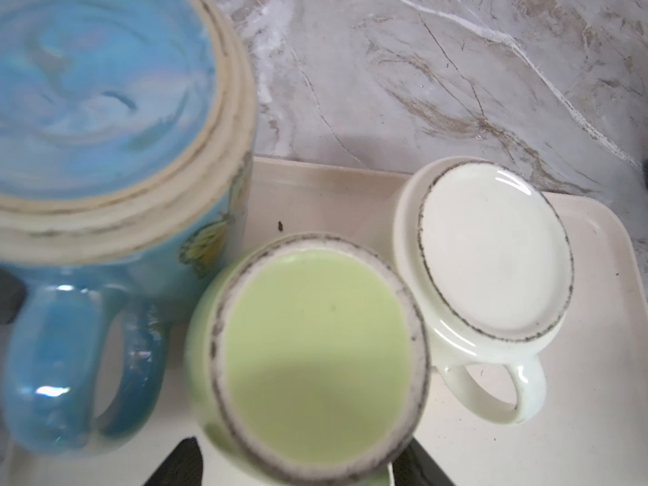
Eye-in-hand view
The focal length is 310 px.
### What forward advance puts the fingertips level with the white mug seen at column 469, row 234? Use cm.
Measured along the approach axis, the fingertips are short of the white mug seen at column 469, row 234 by 5.0 cm.

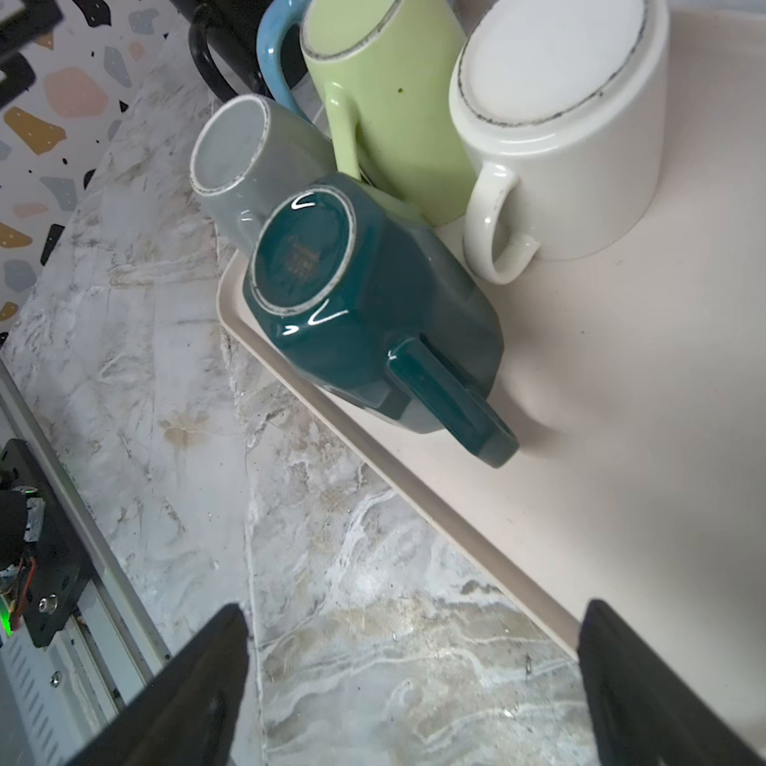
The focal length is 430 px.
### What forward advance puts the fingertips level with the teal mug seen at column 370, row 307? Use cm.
Measured along the approach axis, the fingertips are short of the teal mug seen at column 370, row 307 by 7.4 cm.

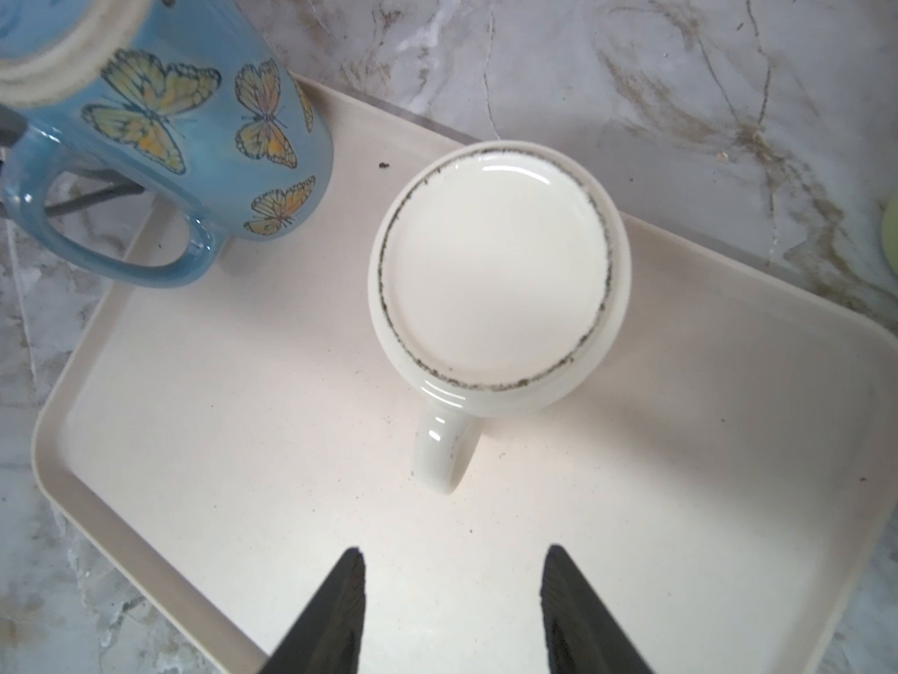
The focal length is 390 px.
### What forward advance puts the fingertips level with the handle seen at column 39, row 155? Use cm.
Measured along the approach axis, the fingertips are short of the handle seen at column 39, row 155 by 9.2 cm.

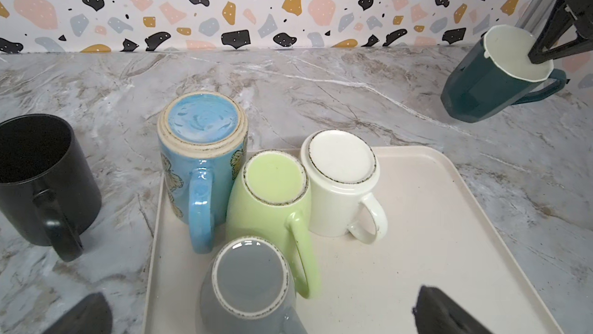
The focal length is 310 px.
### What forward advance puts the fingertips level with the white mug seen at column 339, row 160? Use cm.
Measured along the approach axis, the fingertips are short of the white mug seen at column 339, row 160 by 20.3 cm.

